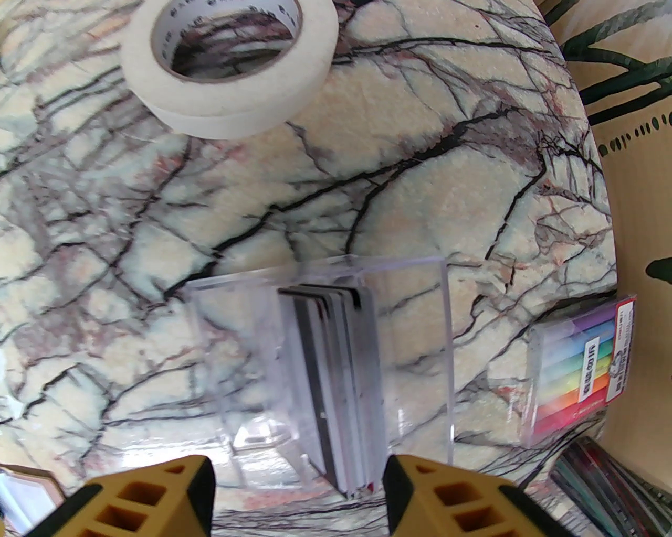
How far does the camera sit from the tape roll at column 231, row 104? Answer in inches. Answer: The depth is 5.7 inches.
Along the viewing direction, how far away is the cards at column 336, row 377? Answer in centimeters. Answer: Roughly 12.2 centimeters from the viewpoint.
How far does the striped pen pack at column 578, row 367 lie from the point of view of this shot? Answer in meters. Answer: The depth is 0.188 meters.
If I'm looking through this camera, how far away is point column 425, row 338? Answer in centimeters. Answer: 19.5 centimeters from the camera.
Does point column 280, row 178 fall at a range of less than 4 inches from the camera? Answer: Nope.
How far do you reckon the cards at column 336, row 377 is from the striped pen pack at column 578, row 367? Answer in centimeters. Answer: Close to 20.5 centimeters.
